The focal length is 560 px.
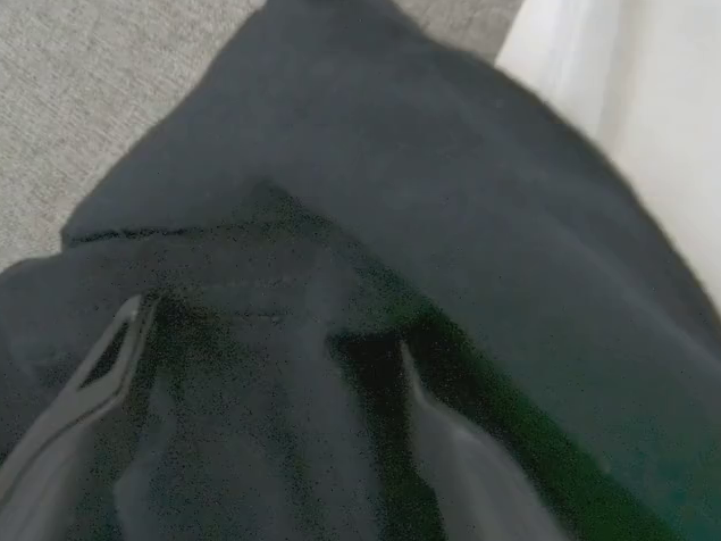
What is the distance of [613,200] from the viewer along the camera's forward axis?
0.091 meters

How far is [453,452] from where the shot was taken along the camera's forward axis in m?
0.077

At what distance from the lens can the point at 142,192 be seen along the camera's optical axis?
0.092 metres

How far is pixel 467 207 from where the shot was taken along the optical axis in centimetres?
7.7

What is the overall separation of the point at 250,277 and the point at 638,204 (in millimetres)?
63

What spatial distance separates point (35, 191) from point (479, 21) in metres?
0.106

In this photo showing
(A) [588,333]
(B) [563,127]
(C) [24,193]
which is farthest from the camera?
(C) [24,193]

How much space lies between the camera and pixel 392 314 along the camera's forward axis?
0.089 metres

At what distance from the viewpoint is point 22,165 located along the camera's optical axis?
126mm

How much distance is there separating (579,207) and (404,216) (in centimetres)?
2.7

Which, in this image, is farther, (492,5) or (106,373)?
(492,5)

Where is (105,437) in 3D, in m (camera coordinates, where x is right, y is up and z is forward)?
(-0.035, -0.023, 0.074)

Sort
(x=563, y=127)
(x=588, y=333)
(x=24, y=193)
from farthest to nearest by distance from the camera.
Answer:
(x=24, y=193), (x=563, y=127), (x=588, y=333)

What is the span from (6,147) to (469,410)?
0.124 meters

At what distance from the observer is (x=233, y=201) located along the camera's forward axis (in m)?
0.088

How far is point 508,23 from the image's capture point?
10.8cm

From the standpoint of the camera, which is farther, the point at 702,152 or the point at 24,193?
the point at 24,193

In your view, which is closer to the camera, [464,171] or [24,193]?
[464,171]

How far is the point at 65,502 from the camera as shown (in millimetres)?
64

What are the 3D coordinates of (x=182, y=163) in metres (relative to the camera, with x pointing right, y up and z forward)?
(-0.030, 0.018, 0.089)

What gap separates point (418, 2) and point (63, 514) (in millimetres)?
106

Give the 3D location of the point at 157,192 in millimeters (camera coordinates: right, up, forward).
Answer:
(-35, 13, 91)

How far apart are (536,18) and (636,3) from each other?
17mm
